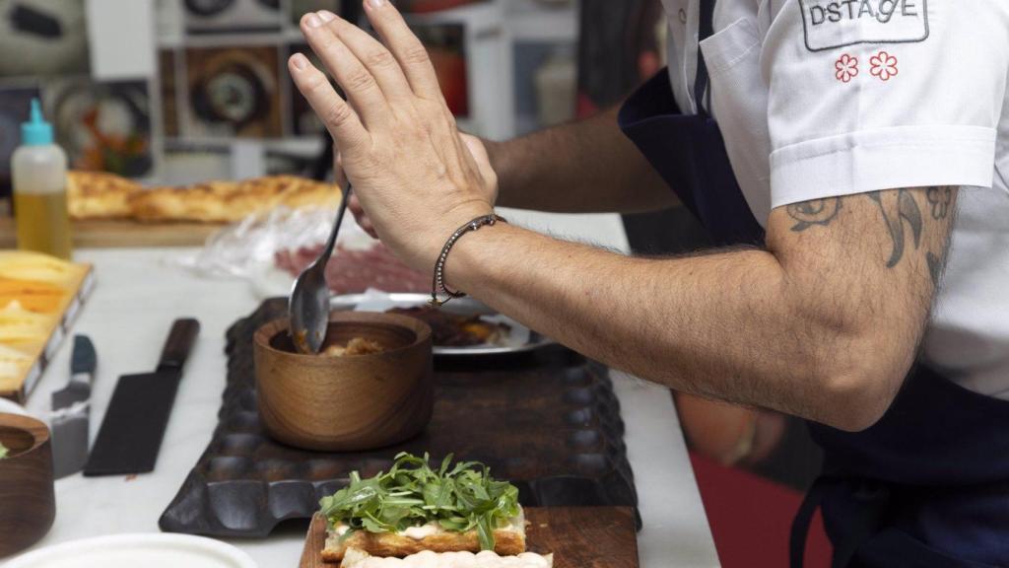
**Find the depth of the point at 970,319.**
approx. 140.9 cm

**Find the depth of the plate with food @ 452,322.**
approx. 174.0 cm

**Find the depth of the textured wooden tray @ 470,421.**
approx. 154.9 cm

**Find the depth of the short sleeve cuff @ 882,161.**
approx. 126.8 cm

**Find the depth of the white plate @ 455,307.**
approx. 178.8 cm

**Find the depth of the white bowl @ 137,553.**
approx. 130.5 cm

